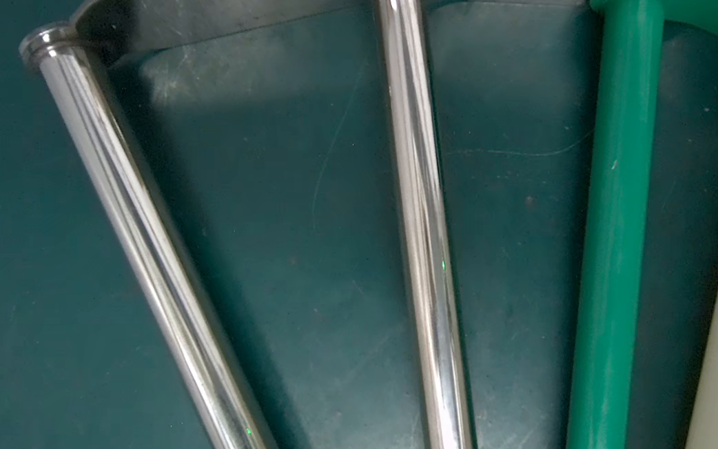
distance from camera to the surface at <600, 141>: 17.6 centimetres
camera range to the surface at <198, 326>: 18.2 centimetres
the surface at <548, 362> camera distance: 19.1 centimetres
